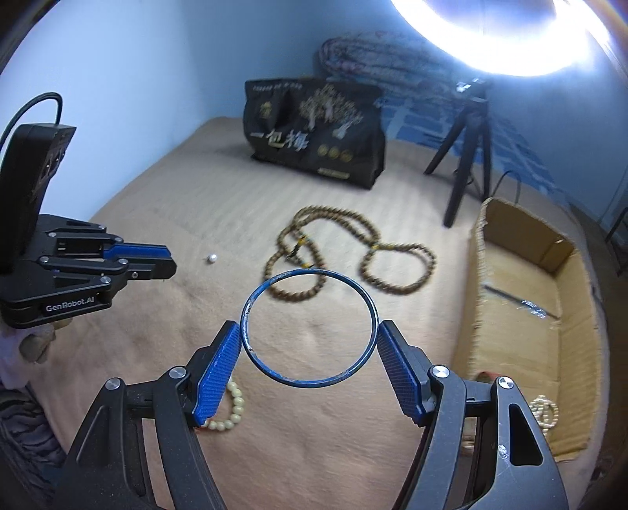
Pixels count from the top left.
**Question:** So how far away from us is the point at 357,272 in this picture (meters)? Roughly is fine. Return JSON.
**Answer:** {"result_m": 0.24}

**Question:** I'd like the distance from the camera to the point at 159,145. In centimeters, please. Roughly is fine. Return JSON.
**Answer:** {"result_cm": 45}

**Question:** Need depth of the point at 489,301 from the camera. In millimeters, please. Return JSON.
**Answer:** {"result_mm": 198}

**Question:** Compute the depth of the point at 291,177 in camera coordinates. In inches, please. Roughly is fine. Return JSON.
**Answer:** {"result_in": 14}

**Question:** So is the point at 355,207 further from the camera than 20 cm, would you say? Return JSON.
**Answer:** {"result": true}

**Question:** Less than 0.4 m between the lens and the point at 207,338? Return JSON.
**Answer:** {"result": true}

